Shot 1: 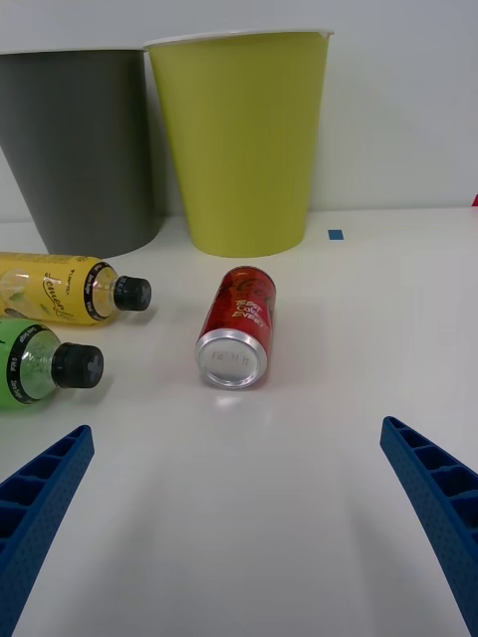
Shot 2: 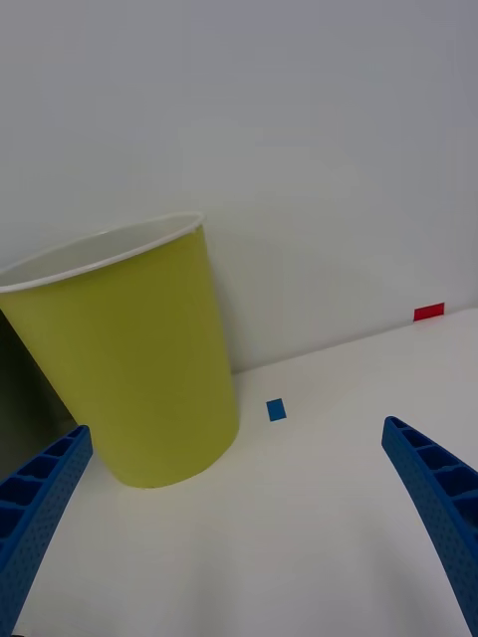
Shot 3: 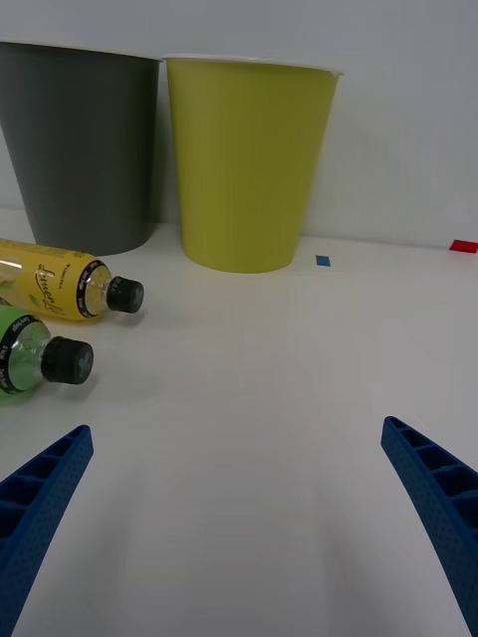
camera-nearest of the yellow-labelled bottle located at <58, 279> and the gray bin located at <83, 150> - The yellow-labelled bottle.
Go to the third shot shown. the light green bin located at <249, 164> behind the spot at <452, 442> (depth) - 5.8 inches.
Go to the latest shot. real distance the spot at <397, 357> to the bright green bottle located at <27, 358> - 12.1 inches.
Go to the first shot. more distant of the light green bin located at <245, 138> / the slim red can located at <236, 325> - The light green bin.
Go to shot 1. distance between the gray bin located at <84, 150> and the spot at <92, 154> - 0.4 inches.
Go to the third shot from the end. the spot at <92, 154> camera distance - 17.3 inches.
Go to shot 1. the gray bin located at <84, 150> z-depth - 17.0 inches.
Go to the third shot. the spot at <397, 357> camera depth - 14.3 inches.
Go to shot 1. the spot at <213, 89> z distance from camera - 14.8 inches.
